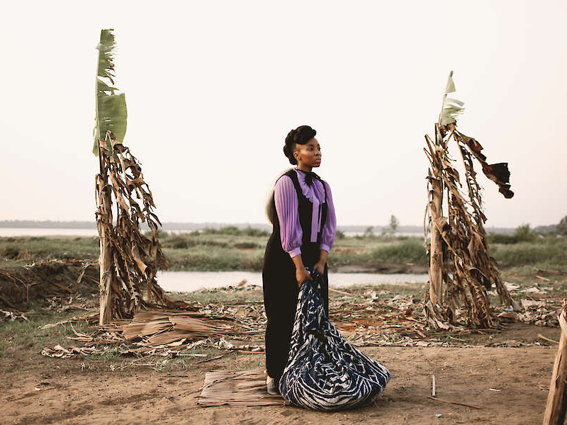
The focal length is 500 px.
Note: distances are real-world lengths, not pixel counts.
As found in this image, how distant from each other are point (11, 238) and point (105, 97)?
35.0ft

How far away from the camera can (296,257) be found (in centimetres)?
322

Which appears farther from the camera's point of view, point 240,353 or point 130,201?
point 130,201

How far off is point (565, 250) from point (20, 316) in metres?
16.4

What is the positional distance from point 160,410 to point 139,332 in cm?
229

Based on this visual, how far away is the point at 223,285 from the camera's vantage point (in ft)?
40.4

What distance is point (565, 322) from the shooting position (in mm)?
2419

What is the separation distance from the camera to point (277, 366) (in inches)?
134

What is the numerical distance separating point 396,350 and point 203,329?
84.4 inches

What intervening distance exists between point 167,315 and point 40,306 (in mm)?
2585

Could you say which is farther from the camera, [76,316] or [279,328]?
[76,316]

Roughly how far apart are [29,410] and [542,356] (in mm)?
3940

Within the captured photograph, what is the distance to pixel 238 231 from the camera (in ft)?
110

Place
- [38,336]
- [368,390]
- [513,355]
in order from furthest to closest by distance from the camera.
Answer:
[38,336], [513,355], [368,390]

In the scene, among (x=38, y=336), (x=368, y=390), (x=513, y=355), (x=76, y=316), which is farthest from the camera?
(x=76, y=316)

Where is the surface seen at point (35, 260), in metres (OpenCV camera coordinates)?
(-4.44, 0.86, 8.92)

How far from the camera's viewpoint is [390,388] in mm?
3574

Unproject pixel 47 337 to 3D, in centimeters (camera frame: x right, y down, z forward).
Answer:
(-261, 138, 552)

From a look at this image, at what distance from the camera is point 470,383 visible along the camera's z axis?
3.64 m

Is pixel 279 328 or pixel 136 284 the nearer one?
pixel 279 328

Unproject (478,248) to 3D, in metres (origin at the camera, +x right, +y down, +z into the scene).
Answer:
(2.25, 0.41, 5.88)

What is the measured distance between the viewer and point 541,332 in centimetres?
581

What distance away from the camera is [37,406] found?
134 inches
